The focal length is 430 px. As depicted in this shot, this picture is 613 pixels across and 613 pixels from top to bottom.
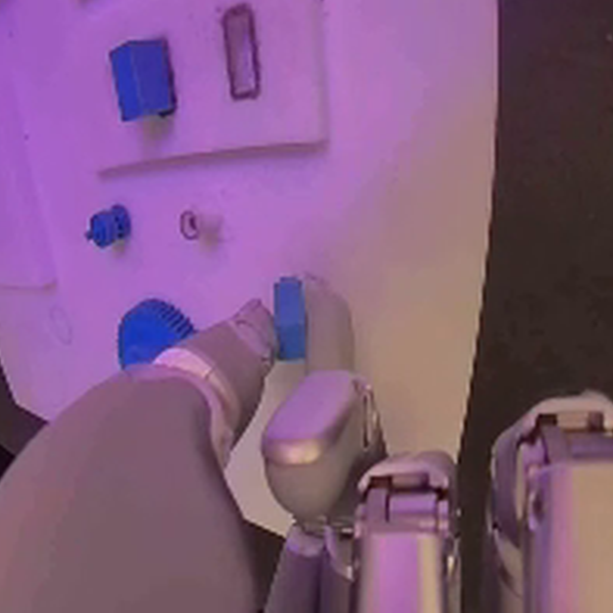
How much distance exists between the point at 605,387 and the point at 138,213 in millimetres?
199

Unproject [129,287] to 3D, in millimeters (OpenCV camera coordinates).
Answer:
(-91, -10, 210)

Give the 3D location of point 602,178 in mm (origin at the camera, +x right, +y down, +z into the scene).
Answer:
(88, -34, 111)

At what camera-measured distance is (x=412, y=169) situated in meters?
0.134

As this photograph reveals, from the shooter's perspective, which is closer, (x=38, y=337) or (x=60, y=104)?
(x=60, y=104)

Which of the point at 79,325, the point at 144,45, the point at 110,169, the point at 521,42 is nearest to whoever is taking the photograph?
the point at 521,42

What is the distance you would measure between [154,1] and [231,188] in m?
0.066

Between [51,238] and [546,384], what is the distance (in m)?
0.257

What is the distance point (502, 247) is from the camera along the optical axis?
0.130 meters

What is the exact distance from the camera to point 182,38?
0.142 meters

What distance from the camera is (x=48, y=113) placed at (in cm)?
19.3

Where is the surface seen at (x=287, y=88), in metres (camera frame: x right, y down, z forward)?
(-0.005, -0.058, 0.136)

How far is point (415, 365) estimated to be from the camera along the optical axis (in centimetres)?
15.5

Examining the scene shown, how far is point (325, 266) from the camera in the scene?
0.158 meters

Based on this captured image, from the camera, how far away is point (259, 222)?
0.164m

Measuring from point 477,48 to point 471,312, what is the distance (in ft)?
0.220

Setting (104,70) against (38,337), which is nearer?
(104,70)

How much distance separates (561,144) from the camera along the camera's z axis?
11.4 centimetres

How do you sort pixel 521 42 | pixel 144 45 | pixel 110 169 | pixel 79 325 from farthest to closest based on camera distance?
pixel 79 325 → pixel 110 169 → pixel 144 45 → pixel 521 42

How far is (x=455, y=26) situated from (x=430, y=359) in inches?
3.48

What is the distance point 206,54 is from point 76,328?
0.172 m

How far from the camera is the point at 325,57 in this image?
0.434 feet

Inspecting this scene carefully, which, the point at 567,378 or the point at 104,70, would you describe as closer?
the point at 567,378
